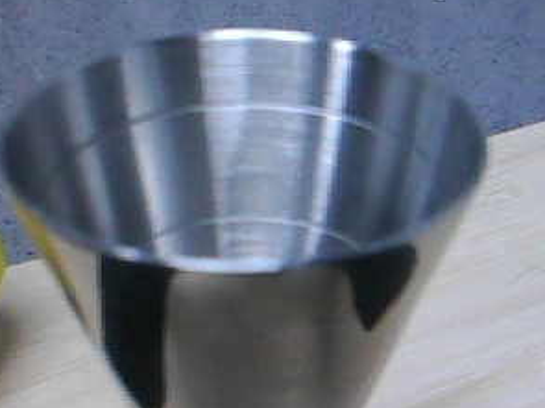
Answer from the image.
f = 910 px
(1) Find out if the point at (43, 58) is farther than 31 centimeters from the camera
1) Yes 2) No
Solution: 1)
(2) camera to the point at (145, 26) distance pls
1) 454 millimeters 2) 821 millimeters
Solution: 1)
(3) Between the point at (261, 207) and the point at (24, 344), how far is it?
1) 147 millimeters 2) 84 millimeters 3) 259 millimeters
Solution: 1)
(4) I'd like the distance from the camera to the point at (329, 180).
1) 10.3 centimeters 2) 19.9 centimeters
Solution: 1)
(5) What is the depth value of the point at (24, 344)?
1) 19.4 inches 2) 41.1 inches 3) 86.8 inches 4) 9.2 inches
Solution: 4)
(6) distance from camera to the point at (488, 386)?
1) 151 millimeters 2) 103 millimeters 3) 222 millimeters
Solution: 3)
